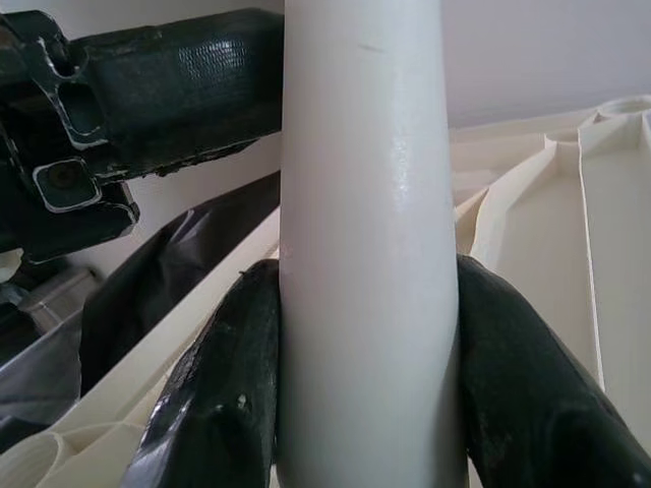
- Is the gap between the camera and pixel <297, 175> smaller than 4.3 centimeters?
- no
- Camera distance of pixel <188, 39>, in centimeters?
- About 8.1 centimeters from the camera.
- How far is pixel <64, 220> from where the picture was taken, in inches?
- Roughly 3.2 inches from the viewpoint.
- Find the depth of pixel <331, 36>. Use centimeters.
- I'd say 7.2 centimeters.
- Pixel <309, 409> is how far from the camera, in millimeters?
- It's about 68 millimeters away.
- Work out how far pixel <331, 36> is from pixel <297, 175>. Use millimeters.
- roughly 25 millimeters
